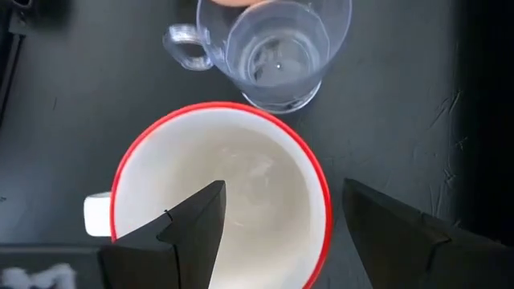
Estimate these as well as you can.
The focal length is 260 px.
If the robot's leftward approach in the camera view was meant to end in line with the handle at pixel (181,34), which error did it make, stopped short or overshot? stopped short
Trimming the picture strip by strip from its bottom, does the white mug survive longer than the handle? no
